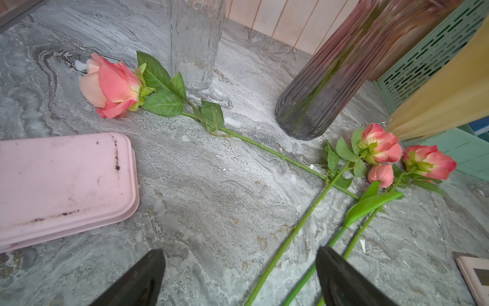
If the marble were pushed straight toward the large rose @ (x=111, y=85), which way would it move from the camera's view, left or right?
Left

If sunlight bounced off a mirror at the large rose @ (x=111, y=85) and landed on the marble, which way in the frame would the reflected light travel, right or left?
Right

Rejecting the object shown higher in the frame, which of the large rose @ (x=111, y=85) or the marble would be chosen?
The marble

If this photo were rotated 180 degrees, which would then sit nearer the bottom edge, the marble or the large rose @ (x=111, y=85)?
The large rose

